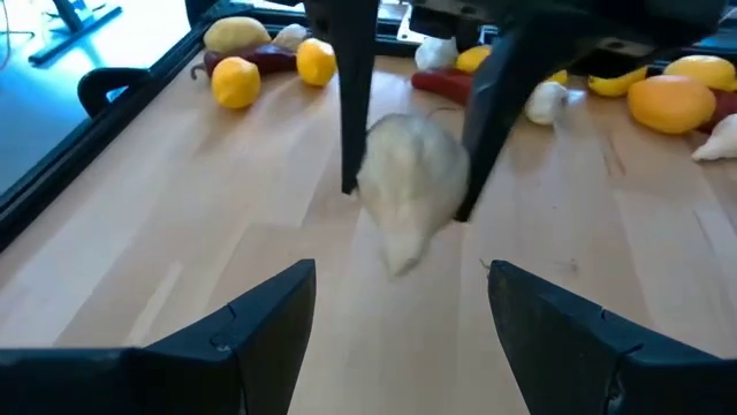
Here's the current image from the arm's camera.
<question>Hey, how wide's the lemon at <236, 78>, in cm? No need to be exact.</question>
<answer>I'd put it at 5 centimeters.</answer>
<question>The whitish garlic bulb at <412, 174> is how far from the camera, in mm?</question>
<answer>I'd estimate 123 millimeters.</answer>
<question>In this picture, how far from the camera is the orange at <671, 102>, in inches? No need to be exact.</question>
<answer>Depth: 15 inches.</answer>
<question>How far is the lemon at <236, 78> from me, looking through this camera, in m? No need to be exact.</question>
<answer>Roughly 0.42 meters from the viewpoint.</answer>
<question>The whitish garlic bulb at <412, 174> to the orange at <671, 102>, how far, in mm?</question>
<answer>Around 412 millimeters, point to point.</answer>
